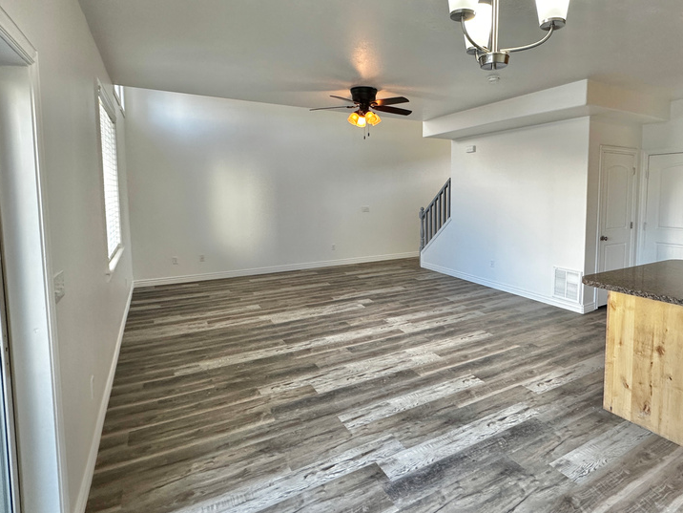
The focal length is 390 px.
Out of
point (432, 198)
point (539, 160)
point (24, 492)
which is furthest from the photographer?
point (432, 198)

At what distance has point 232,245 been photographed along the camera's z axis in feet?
23.3

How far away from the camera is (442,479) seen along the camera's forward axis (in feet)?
7.09

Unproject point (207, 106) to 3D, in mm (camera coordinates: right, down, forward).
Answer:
(-2086, -2457, 6573)

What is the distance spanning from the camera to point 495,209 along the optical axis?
5764 mm

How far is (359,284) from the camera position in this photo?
637 cm

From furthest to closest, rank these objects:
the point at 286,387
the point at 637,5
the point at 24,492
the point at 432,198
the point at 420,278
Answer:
1. the point at 432,198
2. the point at 420,278
3. the point at 286,387
4. the point at 637,5
5. the point at 24,492

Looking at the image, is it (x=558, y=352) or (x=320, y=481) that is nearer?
(x=320, y=481)

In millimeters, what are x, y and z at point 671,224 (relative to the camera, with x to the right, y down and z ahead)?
(4276, -404, 4493)

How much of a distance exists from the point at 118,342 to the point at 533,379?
379cm

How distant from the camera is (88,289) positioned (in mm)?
2674

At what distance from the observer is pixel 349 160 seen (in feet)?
25.1

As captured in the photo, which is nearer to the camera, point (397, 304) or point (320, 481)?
point (320, 481)

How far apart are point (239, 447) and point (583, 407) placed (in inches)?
90.3

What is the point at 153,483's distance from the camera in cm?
236

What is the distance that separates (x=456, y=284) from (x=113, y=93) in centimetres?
518

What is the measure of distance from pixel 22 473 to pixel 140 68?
358 cm

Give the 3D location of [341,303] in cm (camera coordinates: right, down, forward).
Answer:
(5, 59, 540)

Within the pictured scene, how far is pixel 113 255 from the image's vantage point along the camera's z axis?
4.25m

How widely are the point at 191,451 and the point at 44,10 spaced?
2.37 meters

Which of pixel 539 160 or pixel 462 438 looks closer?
pixel 462 438

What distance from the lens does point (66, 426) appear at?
6.47 ft

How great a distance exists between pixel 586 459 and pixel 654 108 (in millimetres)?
4276
